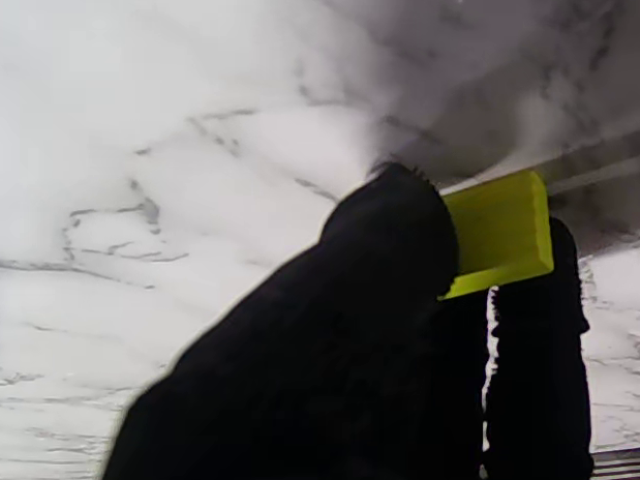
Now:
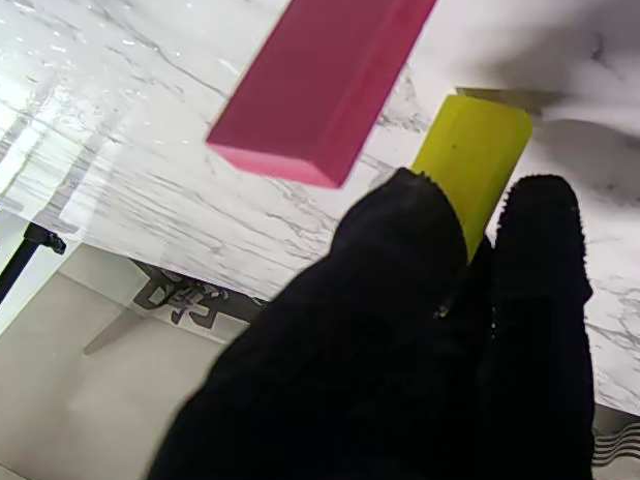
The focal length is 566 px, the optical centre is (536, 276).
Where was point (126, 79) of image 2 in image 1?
out of view
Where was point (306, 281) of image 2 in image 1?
on the gripper
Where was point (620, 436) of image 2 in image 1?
out of view
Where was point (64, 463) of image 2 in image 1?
out of view
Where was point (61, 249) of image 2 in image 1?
out of view
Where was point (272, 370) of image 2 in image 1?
on the gripper
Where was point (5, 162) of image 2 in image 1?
out of view
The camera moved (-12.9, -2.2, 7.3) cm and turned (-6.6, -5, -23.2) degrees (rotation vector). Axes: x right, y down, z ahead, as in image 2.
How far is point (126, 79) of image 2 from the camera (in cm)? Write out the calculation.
Match in image 1: out of view, so can't triangulate
Estimated depth ≈ 17.9 cm
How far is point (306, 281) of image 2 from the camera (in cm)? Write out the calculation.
Match in image 1: it moves with the camera, so can't triangulate
Estimated depth ≈ 7.4 cm
